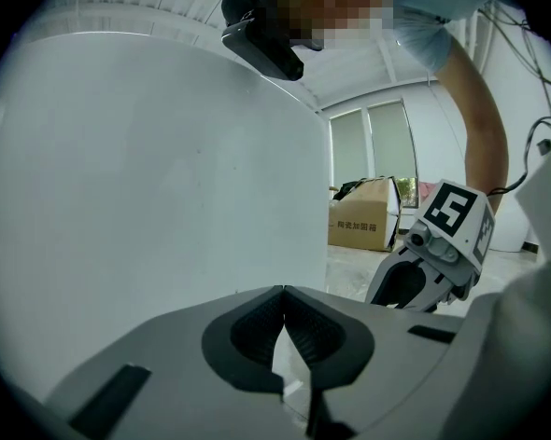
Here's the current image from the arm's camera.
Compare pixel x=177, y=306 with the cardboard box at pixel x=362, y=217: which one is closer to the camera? pixel x=177, y=306
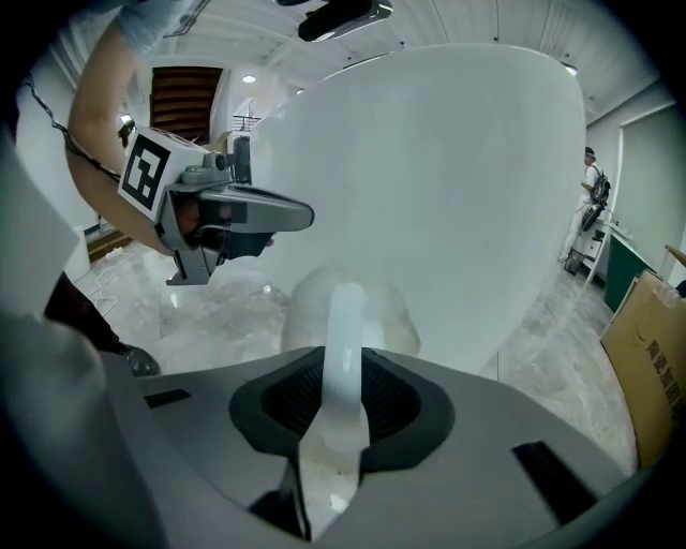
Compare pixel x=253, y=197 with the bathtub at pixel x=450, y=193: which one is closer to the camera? pixel x=253, y=197
